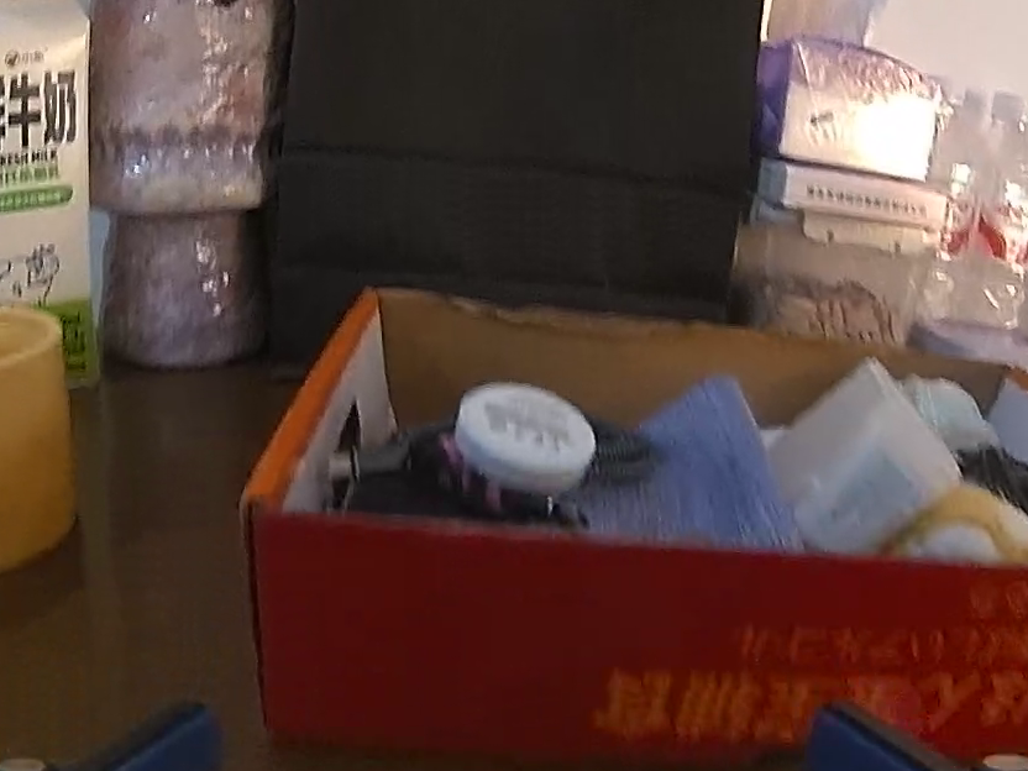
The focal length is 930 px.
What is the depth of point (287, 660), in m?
0.221
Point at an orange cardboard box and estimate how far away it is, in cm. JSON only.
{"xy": [396, 631], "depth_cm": 21.7}
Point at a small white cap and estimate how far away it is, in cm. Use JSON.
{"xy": [519, 436], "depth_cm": 26.2}
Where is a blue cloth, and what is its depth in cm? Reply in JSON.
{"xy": [711, 492], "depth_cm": 30.6}
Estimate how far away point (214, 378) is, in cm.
50.1
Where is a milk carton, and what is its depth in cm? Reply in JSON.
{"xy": [17, 24], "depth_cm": 38.2}
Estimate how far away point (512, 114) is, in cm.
47.0
